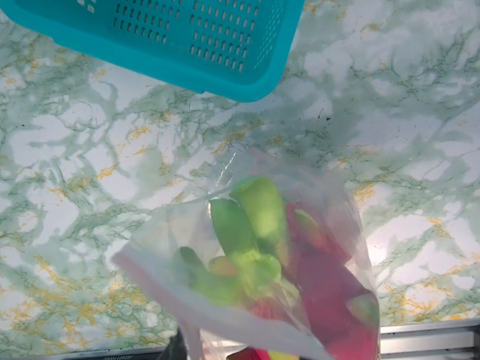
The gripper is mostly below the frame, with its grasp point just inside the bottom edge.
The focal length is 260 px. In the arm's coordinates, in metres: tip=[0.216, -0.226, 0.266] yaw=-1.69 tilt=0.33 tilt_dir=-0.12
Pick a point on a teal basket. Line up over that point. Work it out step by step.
Teal basket: at (176, 31)
Where the gripper would land: (238, 214)
Offset right in the image: about -0.074 m
Offset up in the image: about 0.212 m
Image right, in the arm's axes = (cos(yaw), sin(yaw)) = (cos(-1.69), sin(-1.69)) = (-0.119, -0.993)
Image up, in the arm's axes = (-sin(yaw), cos(yaw)) = (0.993, -0.119)
Move = offset right * image right + offset up * image up = -0.074 * (-0.119, -0.993) + 0.212 * (0.993, -0.119) = (0.219, 0.048) m
New position = tip + move = (0.216, -0.226) + (0.219, 0.048) = (0.435, -0.178) m
Distance to move = sqrt(0.219^2 + 0.048^2) = 0.224 m
Already lined up (within 0.02 m)? 0.224 >= 0.02, so no
